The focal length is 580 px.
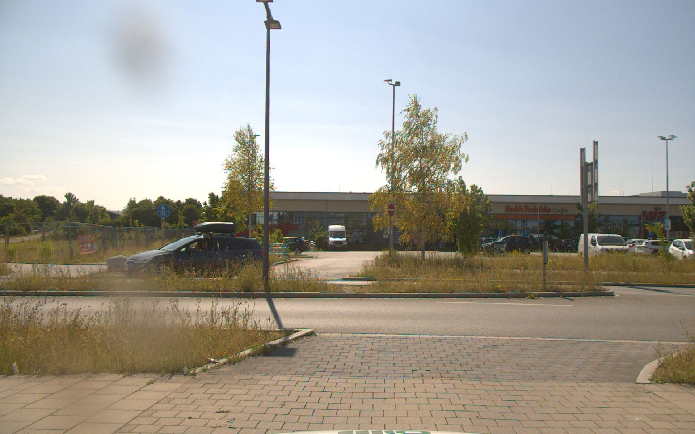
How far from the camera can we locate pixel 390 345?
8327 mm

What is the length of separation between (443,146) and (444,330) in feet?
65.7

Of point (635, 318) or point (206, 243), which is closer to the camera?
point (635, 318)

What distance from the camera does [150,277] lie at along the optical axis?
14.7m

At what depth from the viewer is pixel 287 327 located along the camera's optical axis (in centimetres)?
987

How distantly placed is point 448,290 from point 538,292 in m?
2.26

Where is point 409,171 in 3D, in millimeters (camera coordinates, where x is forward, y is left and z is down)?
(28615, -2770, -1932)

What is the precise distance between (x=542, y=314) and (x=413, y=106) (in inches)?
775

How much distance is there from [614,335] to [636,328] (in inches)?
38.4

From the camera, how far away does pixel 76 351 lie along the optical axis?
21.4 feet

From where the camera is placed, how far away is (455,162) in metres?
28.7

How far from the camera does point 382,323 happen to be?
10.3m

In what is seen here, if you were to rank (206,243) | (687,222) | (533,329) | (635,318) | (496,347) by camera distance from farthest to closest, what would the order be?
1. (687,222)
2. (206,243)
3. (635,318)
4. (533,329)
5. (496,347)

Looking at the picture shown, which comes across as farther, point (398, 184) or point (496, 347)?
point (398, 184)

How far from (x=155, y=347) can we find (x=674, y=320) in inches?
364

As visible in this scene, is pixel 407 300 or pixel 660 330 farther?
pixel 407 300

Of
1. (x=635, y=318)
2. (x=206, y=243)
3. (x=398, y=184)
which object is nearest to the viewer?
(x=635, y=318)

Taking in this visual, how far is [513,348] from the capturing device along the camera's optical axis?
808cm

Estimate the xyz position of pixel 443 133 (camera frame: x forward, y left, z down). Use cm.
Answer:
(2977, -459, -390)

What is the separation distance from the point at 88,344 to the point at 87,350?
91 cm

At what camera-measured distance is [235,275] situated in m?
14.3

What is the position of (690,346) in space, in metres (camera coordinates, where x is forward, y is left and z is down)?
(6.56, -3.79, 1.42)

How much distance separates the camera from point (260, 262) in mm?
15600
